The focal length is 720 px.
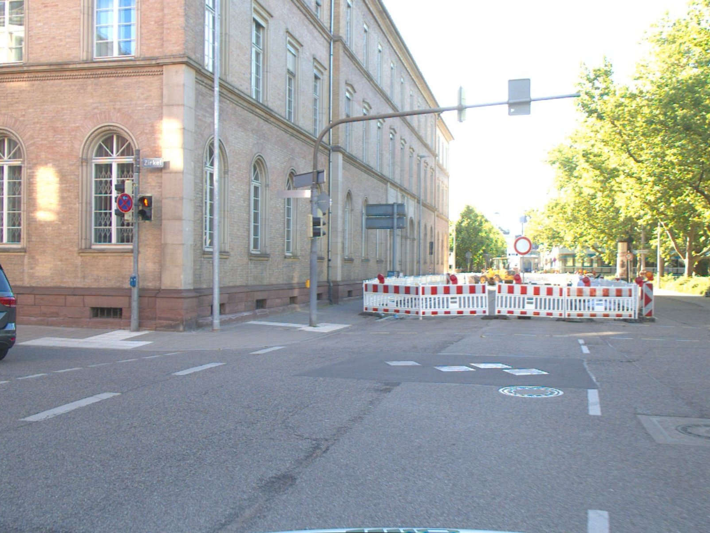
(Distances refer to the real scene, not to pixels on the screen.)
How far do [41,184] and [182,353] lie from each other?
698cm

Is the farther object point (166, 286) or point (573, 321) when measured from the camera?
point (573, 321)

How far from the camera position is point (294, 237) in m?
24.8

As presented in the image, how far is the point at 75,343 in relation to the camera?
15.0m

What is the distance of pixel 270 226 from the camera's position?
22066 millimetres

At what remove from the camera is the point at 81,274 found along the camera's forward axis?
56.2 ft

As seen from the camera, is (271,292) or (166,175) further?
(271,292)

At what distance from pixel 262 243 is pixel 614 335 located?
416 inches

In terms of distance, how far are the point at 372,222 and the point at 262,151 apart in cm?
1159

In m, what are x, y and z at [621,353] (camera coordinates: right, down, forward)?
(4.71, 1.47, 12.60)

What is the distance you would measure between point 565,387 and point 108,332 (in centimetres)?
1099

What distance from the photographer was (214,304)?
1810 cm

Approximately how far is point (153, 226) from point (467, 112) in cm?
847

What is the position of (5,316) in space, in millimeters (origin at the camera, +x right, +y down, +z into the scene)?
(-5182, 713, 10715)

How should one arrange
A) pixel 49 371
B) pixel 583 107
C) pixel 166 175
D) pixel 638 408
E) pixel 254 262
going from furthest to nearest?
1. pixel 583 107
2. pixel 254 262
3. pixel 166 175
4. pixel 49 371
5. pixel 638 408

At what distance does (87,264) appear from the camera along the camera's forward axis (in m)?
17.1

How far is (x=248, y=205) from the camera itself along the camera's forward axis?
20.4 meters

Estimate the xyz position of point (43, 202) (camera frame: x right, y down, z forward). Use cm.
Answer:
(-751, -147, 1740)

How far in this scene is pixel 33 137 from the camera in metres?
17.4

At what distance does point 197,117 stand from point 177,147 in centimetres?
109

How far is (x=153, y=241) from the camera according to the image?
54.8 ft

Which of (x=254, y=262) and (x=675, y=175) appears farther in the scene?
(x=675, y=175)

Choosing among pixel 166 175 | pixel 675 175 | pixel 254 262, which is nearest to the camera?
pixel 166 175
